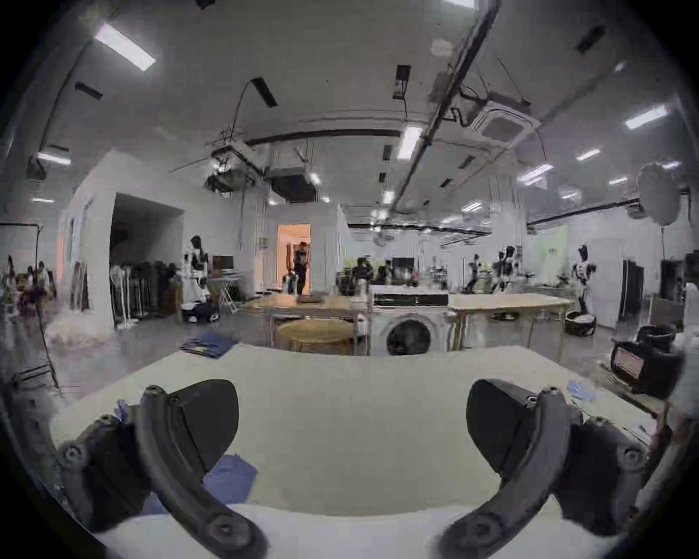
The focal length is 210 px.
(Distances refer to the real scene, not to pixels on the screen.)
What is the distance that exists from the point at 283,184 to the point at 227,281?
2901 mm

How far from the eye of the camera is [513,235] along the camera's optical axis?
16.789 feet

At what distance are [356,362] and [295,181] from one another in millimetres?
5217

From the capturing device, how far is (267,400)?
59.0 centimetres

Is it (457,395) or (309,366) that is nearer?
(457,395)

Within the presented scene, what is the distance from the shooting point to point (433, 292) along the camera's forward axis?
4.855 feet

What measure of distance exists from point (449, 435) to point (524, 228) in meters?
7.351

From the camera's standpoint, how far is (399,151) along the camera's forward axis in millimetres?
3627

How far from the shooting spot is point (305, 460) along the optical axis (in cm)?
35.5

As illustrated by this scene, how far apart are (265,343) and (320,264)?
4071mm

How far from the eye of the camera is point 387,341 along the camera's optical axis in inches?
58.17

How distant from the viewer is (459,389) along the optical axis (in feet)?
2.125

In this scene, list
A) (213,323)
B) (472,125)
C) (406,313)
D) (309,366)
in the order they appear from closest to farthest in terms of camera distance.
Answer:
(309,366), (406,313), (472,125), (213,323)

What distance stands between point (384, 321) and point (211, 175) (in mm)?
6009

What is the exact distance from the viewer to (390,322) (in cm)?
145.5

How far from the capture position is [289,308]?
148.3 centimetres

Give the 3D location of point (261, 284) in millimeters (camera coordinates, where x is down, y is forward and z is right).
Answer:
(123, 6069, -2738)

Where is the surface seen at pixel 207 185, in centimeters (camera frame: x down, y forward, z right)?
(-268.1, 455.1, -401.4)

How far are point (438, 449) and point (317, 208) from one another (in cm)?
658.7

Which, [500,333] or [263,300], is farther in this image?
[500,333]

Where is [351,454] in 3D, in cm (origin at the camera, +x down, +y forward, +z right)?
(42.4, 38.7, 0.3)

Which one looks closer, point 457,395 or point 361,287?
point 457,395

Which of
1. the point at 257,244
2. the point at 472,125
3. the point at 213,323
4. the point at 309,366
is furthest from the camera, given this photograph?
the point at 257,244
